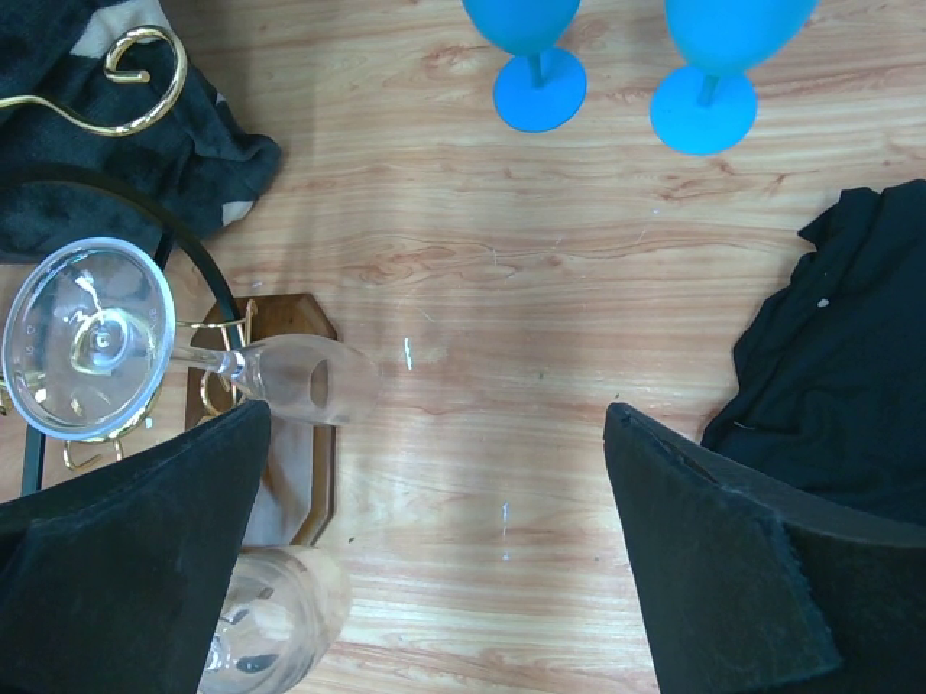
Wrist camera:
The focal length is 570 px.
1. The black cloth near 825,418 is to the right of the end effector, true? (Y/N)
Y
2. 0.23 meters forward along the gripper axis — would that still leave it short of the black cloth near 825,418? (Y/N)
N
